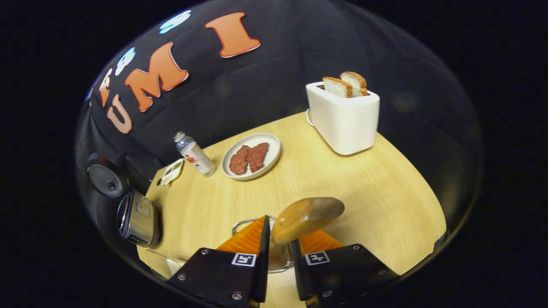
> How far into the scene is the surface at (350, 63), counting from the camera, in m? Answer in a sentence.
The camera sees the surface at (350, 63) at a depth of 0.416 m.
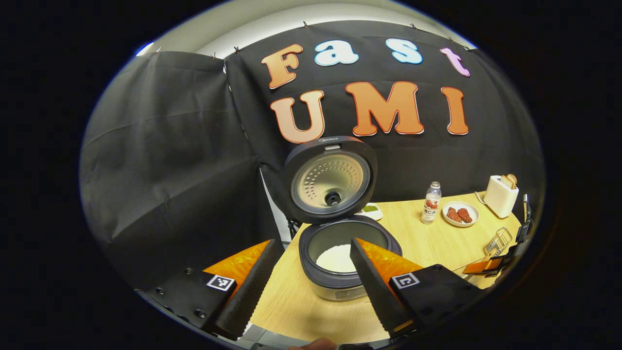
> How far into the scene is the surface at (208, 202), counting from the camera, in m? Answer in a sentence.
The camera sees the surface at (208, 202) at a depth of 0.597 m.
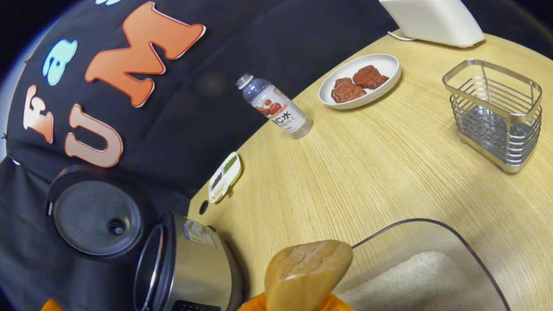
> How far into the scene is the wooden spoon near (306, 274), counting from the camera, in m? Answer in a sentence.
The camera sees the wooden spoon near (306, 274) at a depth of 0.074 m.
